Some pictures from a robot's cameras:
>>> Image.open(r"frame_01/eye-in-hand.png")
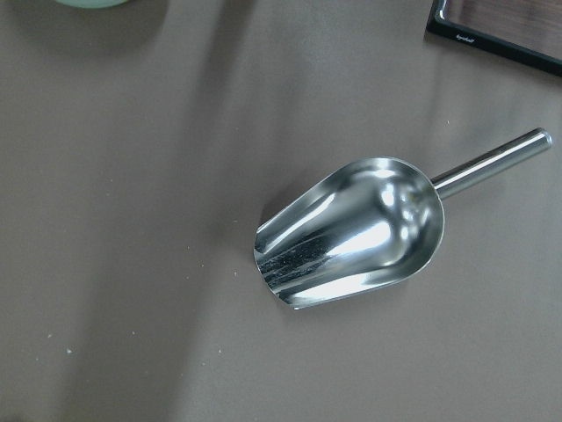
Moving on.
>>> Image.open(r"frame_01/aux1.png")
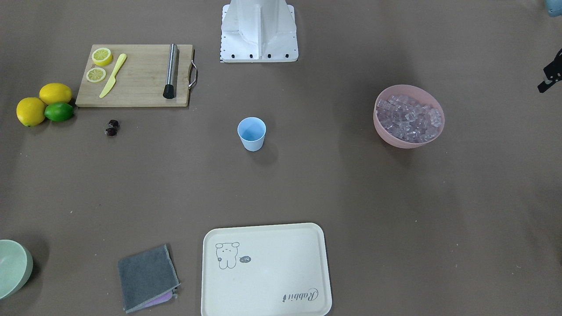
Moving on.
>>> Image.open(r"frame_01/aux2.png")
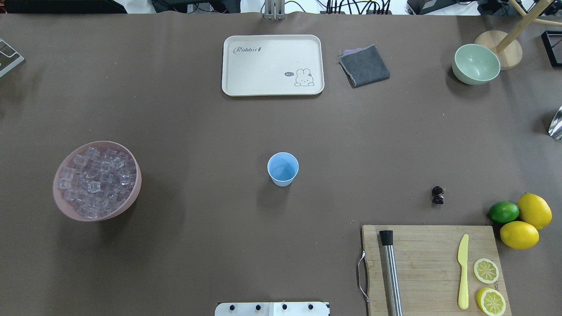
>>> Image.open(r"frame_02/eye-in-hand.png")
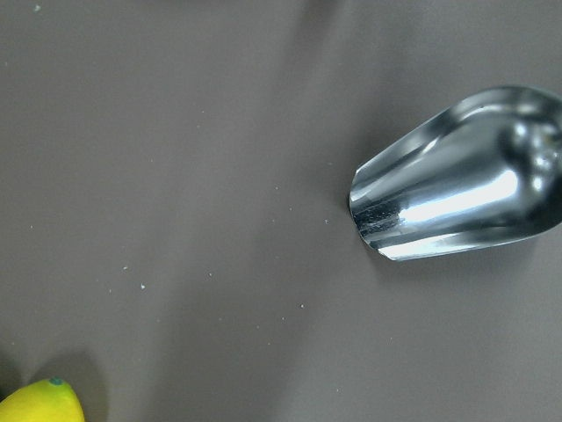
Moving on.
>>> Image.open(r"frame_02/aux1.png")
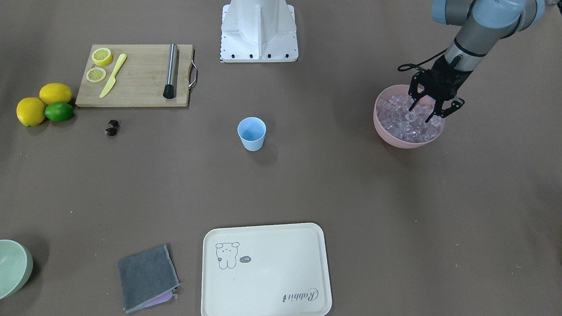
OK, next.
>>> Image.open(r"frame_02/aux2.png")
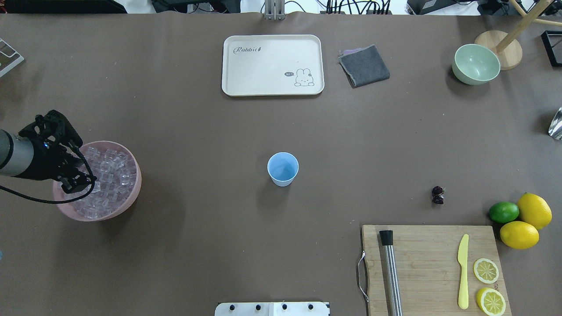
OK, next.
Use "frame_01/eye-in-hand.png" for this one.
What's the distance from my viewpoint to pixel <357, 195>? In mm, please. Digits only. 322
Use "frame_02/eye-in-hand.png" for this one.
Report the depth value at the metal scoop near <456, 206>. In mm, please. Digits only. 273
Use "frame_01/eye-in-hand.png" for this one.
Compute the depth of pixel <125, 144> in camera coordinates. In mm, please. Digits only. 335
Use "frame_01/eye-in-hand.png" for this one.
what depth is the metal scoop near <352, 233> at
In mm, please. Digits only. 323
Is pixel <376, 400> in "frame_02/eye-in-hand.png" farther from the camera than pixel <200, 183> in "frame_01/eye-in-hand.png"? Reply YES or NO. NO.
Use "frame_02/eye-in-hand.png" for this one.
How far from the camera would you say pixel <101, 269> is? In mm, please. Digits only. 306
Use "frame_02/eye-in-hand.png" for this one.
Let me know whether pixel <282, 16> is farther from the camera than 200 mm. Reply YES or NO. YES.
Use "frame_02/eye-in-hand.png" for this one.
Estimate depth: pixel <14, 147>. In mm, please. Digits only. 323
